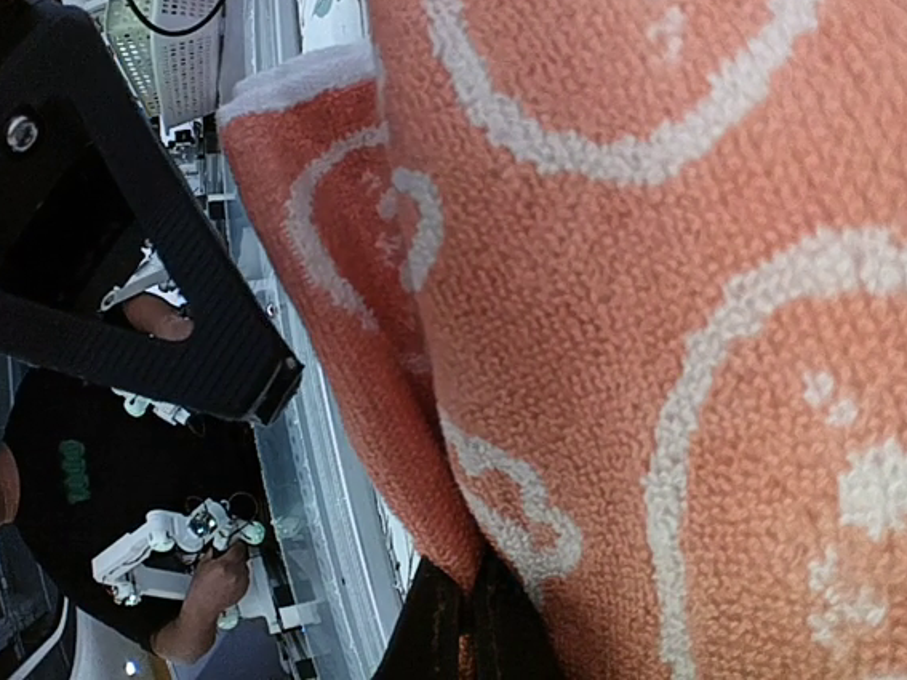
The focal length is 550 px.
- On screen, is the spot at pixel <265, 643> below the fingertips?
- Yes.
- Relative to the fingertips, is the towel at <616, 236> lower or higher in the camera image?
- Higher.
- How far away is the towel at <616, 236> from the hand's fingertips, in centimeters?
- ~7.1 centimeters.
